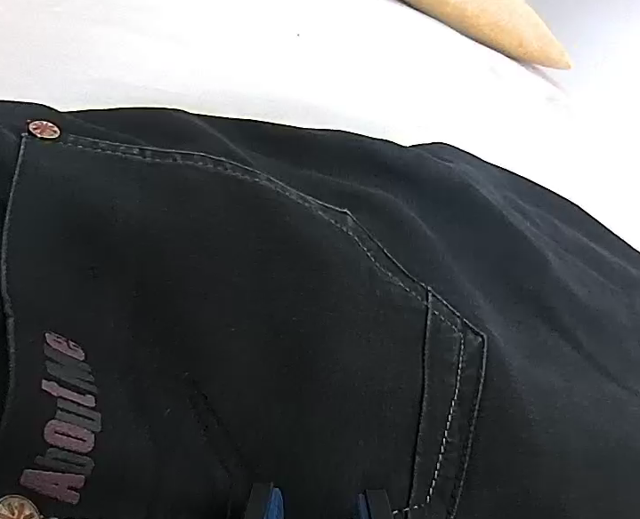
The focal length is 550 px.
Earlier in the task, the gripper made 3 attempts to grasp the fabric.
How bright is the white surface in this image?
It is very bright and looks washed out in places.
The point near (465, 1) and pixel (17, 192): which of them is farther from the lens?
the point near (465, 1)
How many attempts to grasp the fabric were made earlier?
The gripper made 3 attempts to grasp the fabric.
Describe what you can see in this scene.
A dark garment with visible stitching, metal buttons or rivets and some printed lettering lies across a white surface. A tan object with a pointed end sits near the top right. The tips of the gripper, dark with blue parts, show at the bottom edge.
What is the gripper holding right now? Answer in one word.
Nothing
